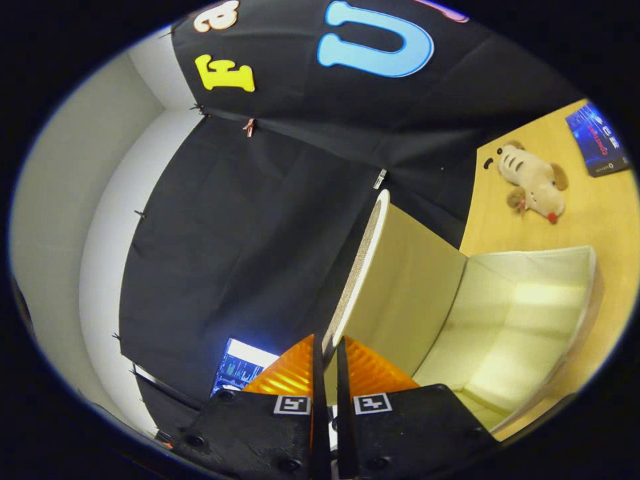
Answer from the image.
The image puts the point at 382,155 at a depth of 941 millimeters.
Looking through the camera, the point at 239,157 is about 1030 millimeters away.
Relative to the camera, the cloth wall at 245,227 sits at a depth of 996 millimeters.
